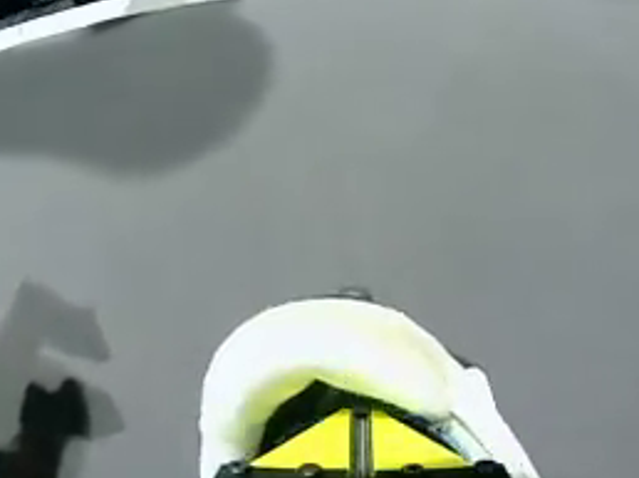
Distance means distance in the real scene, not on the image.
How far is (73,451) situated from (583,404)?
21.9cm

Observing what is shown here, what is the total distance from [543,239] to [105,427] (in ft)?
0.69

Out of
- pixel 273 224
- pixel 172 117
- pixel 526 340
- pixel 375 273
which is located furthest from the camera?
pixel 172 117

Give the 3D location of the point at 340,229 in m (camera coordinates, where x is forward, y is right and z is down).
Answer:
(0.234, 0.009, -0.004)

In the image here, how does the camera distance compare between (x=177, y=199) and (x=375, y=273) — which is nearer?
(x=375, y=273)

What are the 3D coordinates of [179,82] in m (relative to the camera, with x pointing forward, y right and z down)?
(0.300, -0.086, -0.093)

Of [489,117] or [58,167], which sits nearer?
[489,117]

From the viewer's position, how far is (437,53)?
276 millimetres

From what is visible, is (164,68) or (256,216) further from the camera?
(164,68)

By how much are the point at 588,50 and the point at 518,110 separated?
0.07 meters

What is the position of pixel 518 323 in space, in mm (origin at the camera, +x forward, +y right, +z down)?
(199, 80, 35)

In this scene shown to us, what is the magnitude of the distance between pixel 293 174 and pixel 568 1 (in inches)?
8.31

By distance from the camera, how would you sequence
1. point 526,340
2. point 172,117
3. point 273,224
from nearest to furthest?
point 526,340 → point 273,224 → point 172,117

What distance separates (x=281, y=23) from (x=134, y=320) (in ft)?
0.65

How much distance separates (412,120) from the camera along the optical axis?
25.5cm

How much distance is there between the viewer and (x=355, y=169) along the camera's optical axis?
0.25 meters

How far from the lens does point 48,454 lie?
0.21m

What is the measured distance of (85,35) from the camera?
34.9cm

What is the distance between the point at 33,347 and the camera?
0.23m

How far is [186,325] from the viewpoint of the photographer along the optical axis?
0.739ft

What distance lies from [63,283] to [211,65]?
0.15m

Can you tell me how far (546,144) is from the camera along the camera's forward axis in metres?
0.24

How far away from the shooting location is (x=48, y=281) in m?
0.25
